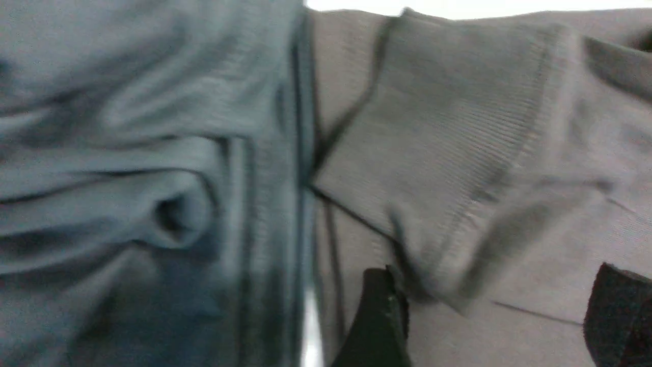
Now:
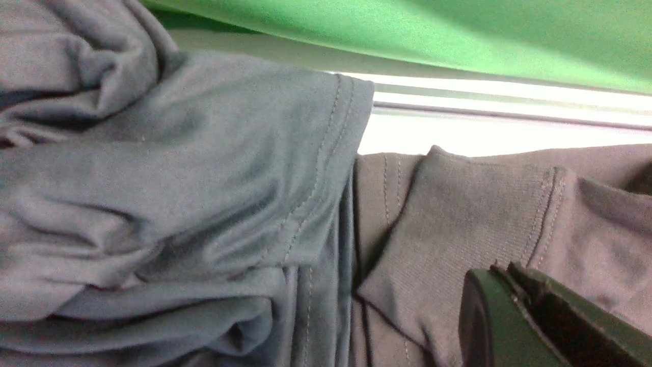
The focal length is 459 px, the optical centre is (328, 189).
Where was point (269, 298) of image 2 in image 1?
[195, 173]
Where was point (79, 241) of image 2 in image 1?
out of view
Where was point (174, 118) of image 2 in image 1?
out of view
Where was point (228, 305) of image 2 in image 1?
[140, 179]
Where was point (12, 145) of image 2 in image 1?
out of view
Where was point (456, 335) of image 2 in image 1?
[430, 225]
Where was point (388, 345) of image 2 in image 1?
[354, 239]
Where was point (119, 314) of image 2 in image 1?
[2, 193]
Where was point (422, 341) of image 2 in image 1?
[392, 233]
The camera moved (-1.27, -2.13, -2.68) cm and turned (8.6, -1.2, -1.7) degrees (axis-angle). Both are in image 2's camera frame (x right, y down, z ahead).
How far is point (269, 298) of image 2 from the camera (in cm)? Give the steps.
Match in image 1: (195, 173)
Lens distortion: small
Corrected for the turn = (195, 173) rotated by (-8.6, 1.2, 1.7) degrees = (204, 238)
Shift in x = 204 − 269 = -65 px
Pixels from centre = 204 − 328 = -124 px
Depth = (focal length × move right − pixels from centre × move ahead) / shift = (459 × (-1.27) − (-124) × (-2.68)) / (-65) = (-582.93 − 332.32) / (-65) = -915.25 / (-65) = 14.1 cm
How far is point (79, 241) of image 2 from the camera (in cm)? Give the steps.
Match in image 1: out of view, so can't triangulate
Depth by eye ≈ 13.0 cm
